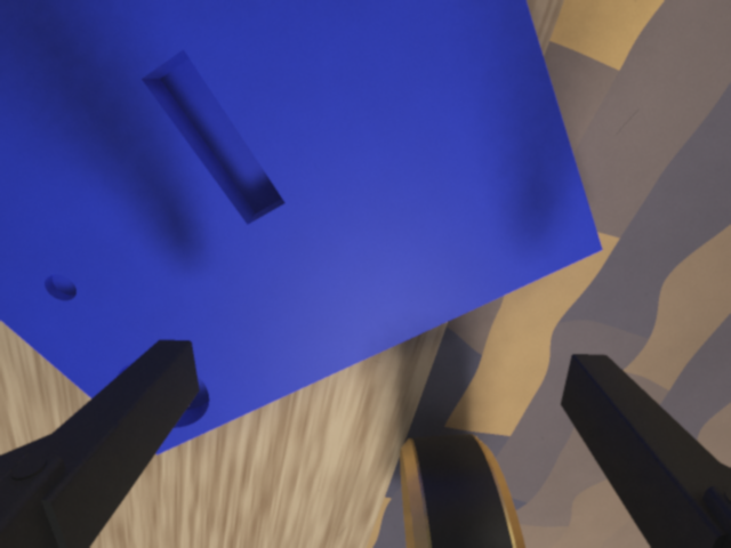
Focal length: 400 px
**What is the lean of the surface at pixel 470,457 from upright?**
13 deg

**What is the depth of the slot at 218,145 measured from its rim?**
1 centimetre

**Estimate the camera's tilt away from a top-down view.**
26 deg

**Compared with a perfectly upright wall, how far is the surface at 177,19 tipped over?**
90 deg

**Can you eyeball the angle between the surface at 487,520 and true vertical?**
20 deg

